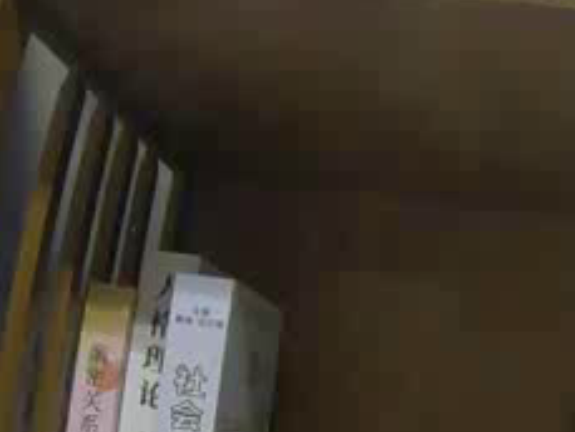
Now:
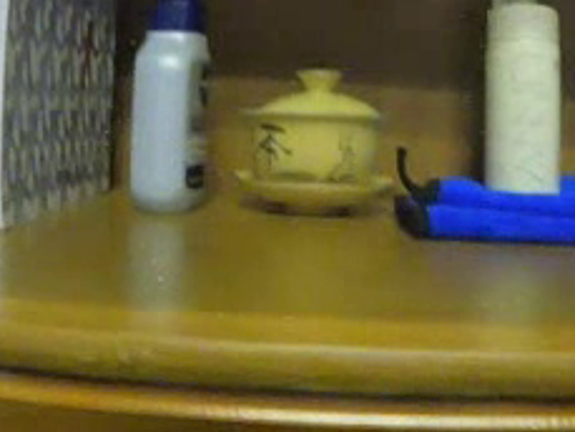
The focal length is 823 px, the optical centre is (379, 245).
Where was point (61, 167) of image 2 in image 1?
out of view
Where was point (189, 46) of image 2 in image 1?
out of view
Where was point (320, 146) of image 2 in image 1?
out of view
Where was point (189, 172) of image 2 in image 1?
out of view
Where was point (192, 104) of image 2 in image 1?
out of view
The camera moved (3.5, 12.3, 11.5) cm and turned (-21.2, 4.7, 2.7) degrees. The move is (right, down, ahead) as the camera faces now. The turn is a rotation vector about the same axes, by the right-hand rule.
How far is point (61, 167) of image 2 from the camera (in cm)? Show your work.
In image 1: out of view, so can't triangulate
Depth ~ 40.1 cm
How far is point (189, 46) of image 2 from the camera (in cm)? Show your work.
In image 1: out of view, so can't triangulate
Depth ~ 40.1 cm
